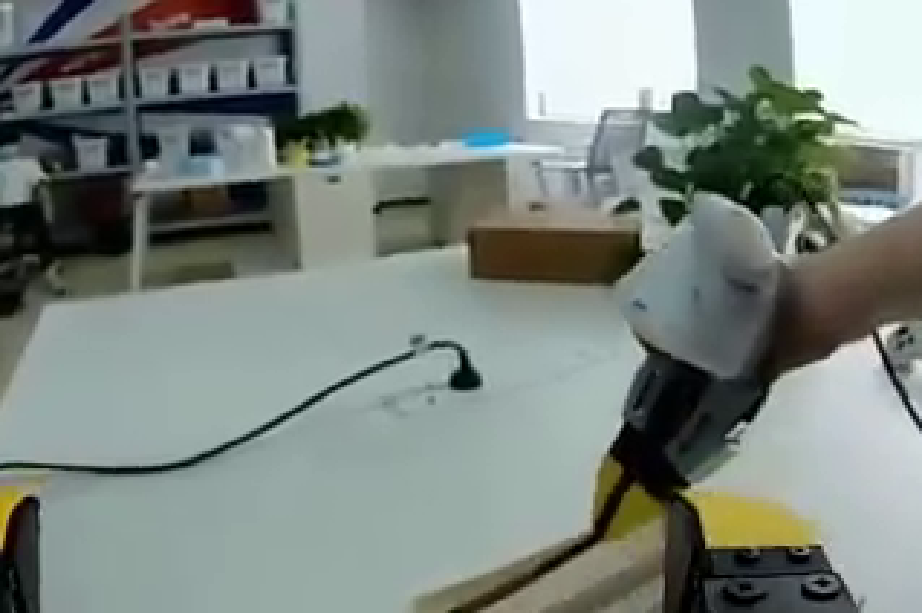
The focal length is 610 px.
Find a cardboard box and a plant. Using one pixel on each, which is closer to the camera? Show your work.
Cardboard box: pixel (518, 244), depth ≈ 98.4 cm
Plant: pixel (755, 148), depth ≈ 85.9 cm
Depths: 85.9 < 98.4
Closer: plant
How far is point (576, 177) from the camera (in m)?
3.061
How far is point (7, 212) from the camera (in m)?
4.192
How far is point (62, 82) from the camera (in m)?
4.842
